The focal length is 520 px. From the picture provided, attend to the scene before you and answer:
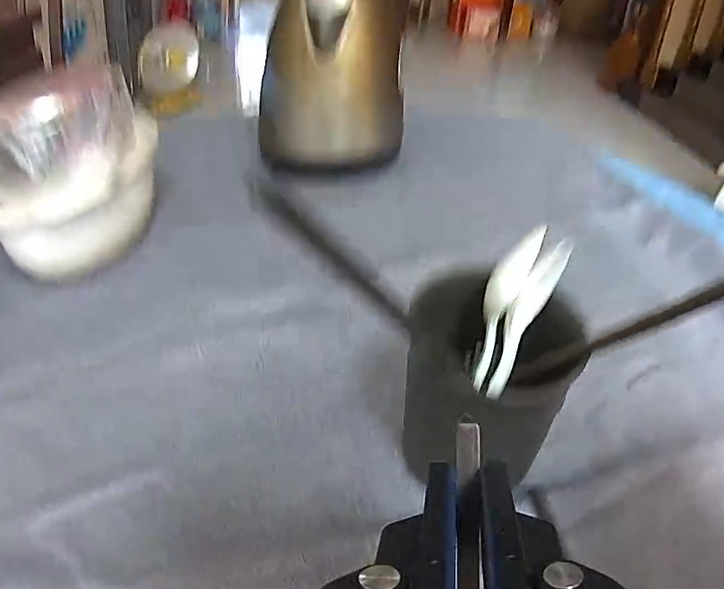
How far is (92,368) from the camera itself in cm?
33.4

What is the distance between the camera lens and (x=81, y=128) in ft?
1.131

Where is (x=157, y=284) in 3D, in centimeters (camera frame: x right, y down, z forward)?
(-16.9, -1.1, 40.1)

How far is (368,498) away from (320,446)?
4.4 centimetres

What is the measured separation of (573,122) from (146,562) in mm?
2565

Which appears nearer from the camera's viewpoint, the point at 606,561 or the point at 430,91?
the point at 606,561

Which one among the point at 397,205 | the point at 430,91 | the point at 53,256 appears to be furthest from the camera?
the point at 430,91

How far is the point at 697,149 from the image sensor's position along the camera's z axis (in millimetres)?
2146

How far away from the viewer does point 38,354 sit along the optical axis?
0.342 meters

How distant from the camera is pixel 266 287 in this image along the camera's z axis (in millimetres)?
397

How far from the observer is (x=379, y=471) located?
27.8 cm

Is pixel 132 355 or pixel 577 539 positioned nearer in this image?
pixel 577 539

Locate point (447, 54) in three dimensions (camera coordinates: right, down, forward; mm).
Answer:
(496, -1587, 3092)

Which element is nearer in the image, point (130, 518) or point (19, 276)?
point (130, 518)

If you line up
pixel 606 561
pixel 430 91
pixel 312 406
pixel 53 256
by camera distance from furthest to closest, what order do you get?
pixel 430 91, pixel 53 256, pixel 312 406, pixel 606 561

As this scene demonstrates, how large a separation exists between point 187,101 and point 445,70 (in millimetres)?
1445

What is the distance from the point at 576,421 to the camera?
301 millimetres

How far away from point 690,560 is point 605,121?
103.26 inches

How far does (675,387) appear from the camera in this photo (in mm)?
318

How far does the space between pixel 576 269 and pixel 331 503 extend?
0.954 feet

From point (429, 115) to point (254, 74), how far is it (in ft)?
7.762

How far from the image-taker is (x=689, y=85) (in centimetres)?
243.1

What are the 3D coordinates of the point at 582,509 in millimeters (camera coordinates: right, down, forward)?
(122, 121, 253)
